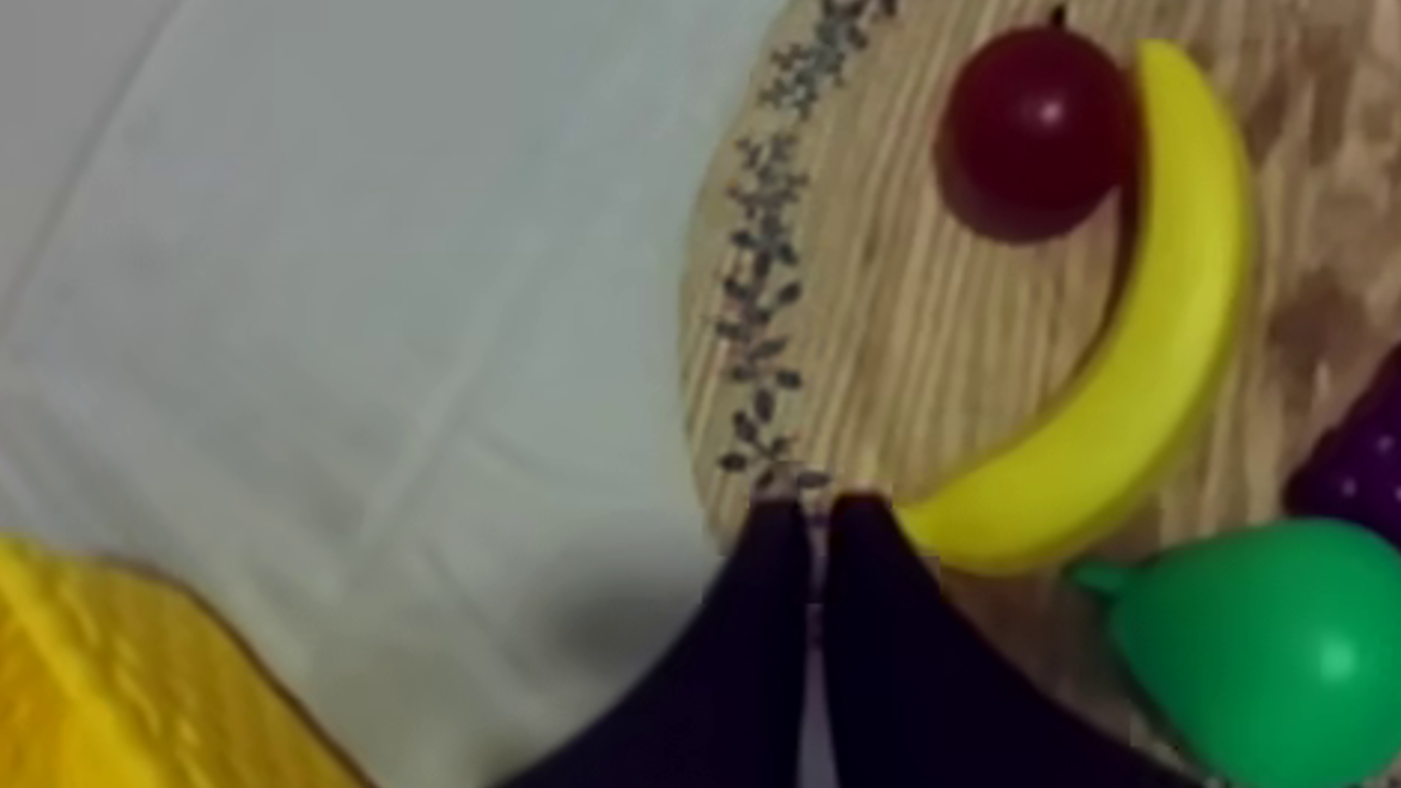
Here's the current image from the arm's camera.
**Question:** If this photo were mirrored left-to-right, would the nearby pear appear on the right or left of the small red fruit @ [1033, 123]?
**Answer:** left

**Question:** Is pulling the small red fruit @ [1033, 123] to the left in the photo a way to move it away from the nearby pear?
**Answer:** yes

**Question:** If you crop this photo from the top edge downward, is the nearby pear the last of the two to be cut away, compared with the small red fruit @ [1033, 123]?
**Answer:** yes

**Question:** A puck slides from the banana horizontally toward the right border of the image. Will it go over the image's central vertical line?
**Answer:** no

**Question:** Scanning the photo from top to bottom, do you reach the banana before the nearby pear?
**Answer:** yes

